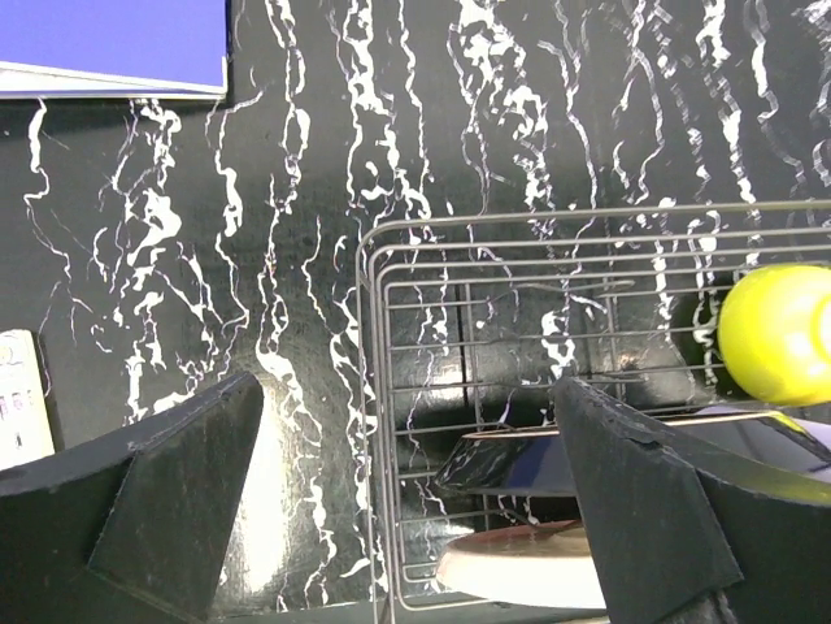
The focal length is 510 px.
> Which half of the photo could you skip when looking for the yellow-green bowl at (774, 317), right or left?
Left
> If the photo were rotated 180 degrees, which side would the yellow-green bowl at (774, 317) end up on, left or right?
Left
